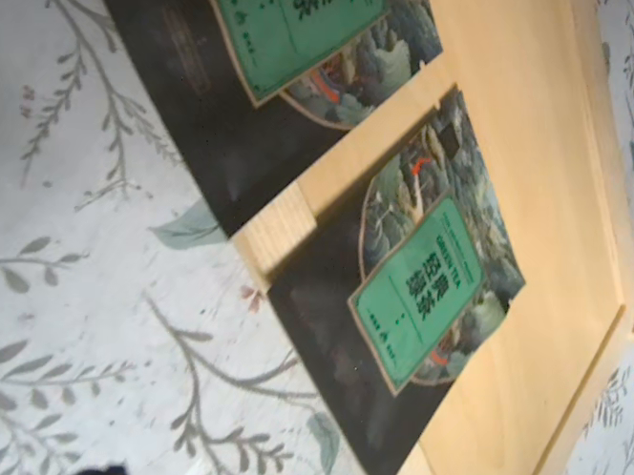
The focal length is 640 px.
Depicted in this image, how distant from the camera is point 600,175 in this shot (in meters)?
0.281

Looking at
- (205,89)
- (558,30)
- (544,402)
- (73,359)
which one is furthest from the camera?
(544,402)

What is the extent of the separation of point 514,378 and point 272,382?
0.355 ft

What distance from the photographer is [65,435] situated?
6.68 inches

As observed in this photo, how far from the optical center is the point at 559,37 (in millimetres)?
239

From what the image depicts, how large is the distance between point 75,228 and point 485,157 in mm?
131

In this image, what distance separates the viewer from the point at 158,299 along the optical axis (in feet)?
0.583

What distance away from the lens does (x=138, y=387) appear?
0.180m

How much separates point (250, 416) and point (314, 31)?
0.362 feet

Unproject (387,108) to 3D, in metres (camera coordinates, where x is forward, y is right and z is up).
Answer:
(0.183, 0.021, 0.036)

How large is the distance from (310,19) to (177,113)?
0.129 feet

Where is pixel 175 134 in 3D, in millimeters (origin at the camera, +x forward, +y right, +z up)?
(142, -30, 22)

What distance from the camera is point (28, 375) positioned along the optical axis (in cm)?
16.0

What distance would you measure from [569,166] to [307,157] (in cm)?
14.9

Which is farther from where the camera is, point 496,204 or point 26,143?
point 496,204

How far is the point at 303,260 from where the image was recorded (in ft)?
0.566

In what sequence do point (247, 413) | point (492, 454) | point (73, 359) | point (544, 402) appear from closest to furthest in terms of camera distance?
point (73, 359)
point (247, 413)
point (492, 454)
point (544, 402)

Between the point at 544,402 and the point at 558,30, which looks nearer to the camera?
the point at 558,30

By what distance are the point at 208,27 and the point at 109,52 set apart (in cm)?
2.9

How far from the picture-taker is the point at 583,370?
309mm

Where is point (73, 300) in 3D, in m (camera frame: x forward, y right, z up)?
(0.163, -0.055, -0.012)

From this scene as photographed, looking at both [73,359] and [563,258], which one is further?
[563,258]

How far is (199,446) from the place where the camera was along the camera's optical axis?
0.645 ft
